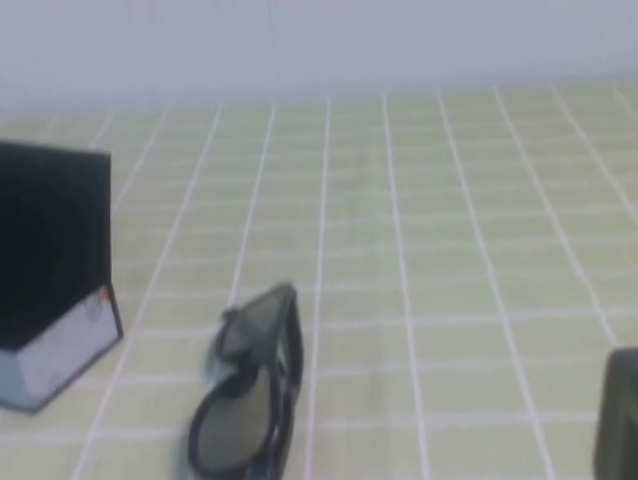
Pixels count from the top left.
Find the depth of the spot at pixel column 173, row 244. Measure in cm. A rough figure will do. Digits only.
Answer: 54
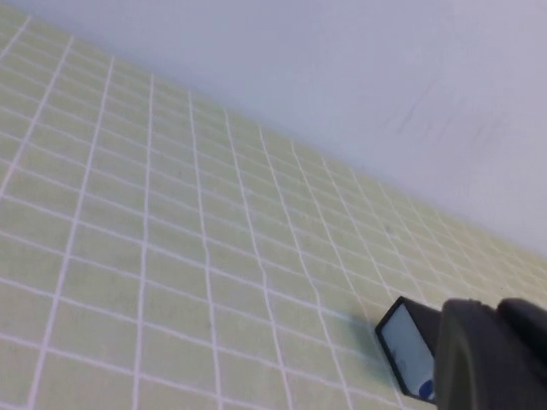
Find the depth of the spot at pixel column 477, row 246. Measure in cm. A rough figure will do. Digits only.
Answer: 84
